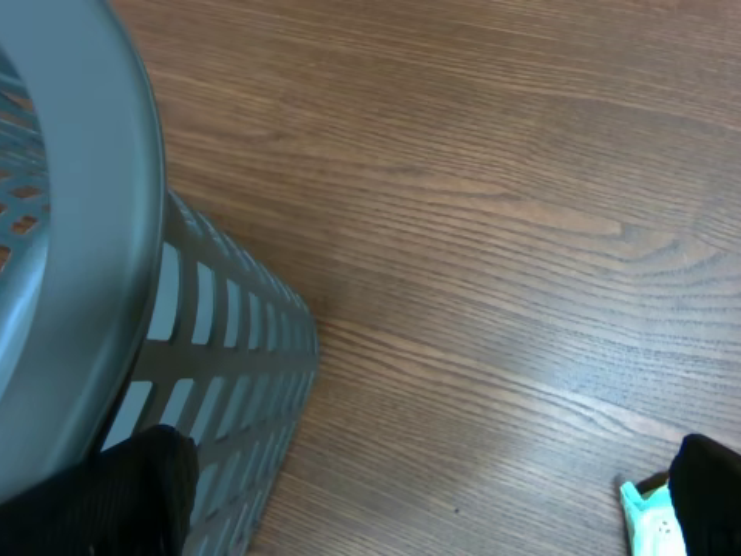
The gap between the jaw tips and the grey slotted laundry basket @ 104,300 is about 0.062 meters.
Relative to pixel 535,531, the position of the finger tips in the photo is higher.
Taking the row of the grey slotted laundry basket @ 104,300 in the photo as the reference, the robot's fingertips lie below it.
